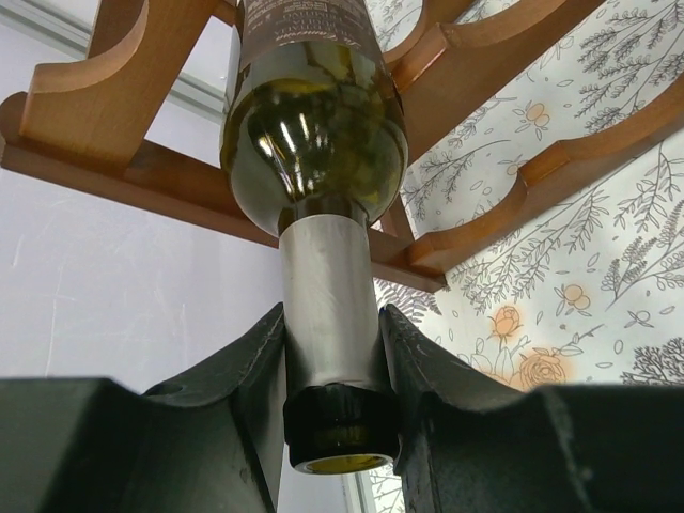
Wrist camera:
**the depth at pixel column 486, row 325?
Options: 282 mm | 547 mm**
282 mm

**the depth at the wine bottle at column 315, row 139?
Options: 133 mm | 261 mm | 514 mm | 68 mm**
133 mm

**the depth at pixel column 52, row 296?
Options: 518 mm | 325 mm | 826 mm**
325 mm

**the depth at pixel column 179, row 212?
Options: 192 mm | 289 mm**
192 mm

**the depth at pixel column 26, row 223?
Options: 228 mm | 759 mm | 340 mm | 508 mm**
340 mm

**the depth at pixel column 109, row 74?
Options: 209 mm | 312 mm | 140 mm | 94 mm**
140 mm

